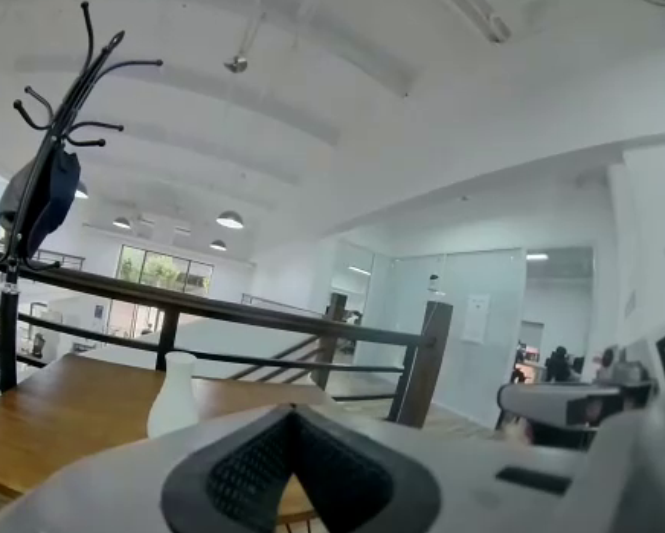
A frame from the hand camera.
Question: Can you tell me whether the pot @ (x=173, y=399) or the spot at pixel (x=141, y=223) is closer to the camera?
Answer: the pot @ (x=173, y=399)

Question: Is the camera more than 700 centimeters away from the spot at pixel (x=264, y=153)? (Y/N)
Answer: N

